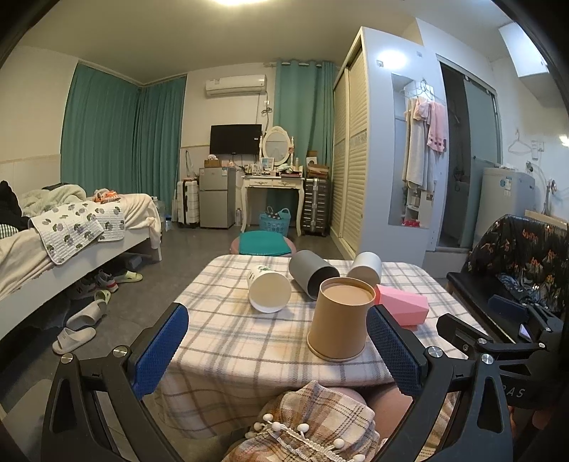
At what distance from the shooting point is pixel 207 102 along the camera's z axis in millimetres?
2667

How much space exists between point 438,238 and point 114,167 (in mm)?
4169

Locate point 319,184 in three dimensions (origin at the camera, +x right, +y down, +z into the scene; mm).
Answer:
(507, -695, 2493)

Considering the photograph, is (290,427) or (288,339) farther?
(288,339)

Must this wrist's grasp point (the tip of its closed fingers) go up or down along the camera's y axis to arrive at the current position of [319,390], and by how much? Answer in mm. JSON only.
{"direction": "down", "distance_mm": 103}

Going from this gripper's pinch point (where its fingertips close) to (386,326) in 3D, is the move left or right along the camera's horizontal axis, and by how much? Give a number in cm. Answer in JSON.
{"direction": "right", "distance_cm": 5.1}

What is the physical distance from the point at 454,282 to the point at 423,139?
1.142 metres

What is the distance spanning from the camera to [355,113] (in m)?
1.689

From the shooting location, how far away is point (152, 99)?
2.687m

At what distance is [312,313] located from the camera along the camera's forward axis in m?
0.357

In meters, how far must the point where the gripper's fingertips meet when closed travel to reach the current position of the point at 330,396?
0.123

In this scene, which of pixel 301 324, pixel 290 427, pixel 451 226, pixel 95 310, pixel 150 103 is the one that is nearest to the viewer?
pixel 290 427

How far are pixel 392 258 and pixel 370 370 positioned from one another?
1.514 metres

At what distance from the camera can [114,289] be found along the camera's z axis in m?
1.177

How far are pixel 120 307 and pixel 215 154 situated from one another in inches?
96.68

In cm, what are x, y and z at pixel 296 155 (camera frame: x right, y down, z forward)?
(25.5, -117.7, 276.3)

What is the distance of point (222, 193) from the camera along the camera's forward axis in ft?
8.835

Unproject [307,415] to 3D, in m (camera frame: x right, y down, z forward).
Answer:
(0.029, 0.163, 0.160)

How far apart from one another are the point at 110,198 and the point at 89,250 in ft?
1.692

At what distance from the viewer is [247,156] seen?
2.855 m

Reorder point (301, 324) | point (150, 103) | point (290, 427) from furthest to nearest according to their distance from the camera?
point (150, 103) > point (301, 324) > point (290, 427)

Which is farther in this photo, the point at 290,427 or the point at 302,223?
the point at 302,223

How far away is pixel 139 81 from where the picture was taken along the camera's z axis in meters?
2.410

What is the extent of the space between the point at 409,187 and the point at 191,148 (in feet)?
9.604

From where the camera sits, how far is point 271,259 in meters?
0.580

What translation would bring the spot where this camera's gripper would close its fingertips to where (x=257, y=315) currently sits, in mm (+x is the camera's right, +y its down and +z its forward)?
(-32, 84, 220)

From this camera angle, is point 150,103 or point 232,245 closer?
point 232,245
